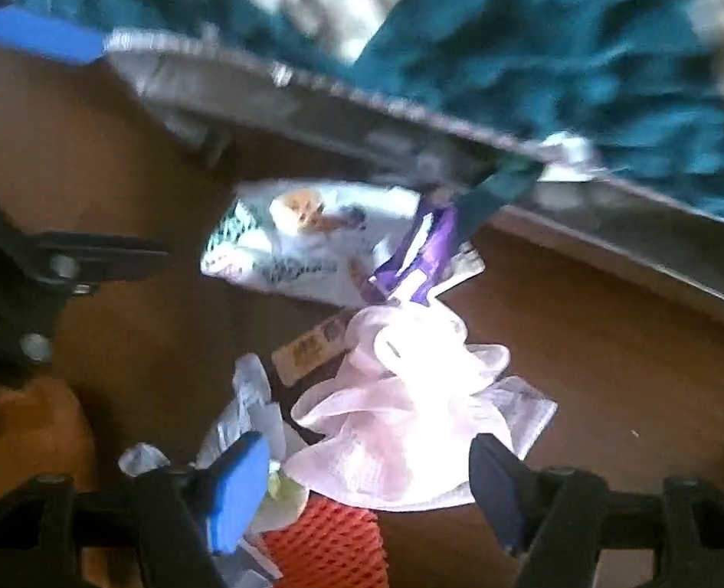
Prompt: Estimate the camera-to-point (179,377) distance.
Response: approx. 39.6 centimeters

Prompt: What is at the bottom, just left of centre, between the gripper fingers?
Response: It is a piece of red mesh netting.

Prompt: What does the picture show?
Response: A gripper hovers over a brown surface scattered with crumpled pale pink material, a printed white package, a purple wrapper, clear plastic and red mesh, with teal fabric along the top.

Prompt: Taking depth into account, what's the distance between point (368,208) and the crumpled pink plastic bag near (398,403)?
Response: approx. 10.2 centimeters

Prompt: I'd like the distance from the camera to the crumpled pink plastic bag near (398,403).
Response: approx. 28.3 centimeters

